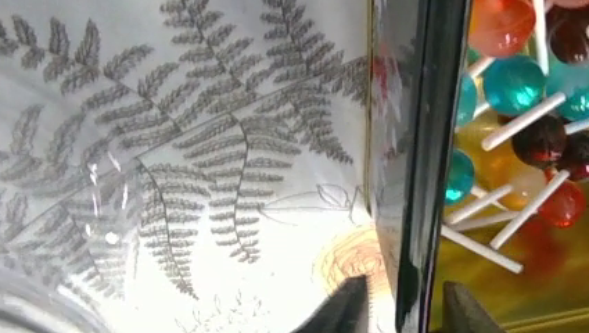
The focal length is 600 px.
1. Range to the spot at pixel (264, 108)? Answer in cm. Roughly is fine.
15cm
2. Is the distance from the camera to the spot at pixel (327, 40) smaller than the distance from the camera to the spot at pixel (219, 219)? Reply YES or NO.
YES
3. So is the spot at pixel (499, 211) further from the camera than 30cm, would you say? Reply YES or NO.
NO
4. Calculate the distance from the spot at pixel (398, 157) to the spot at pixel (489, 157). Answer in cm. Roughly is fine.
4cm
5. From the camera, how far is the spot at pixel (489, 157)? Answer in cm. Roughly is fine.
15cm
